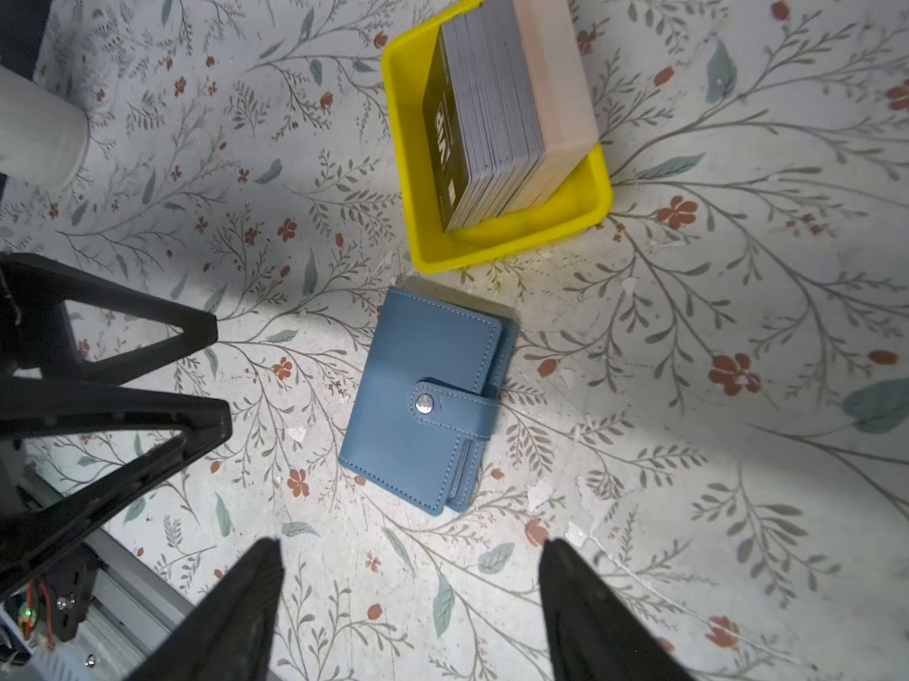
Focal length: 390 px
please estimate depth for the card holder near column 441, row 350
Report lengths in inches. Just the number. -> 8.6
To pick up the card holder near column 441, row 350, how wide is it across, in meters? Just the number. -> 0.080
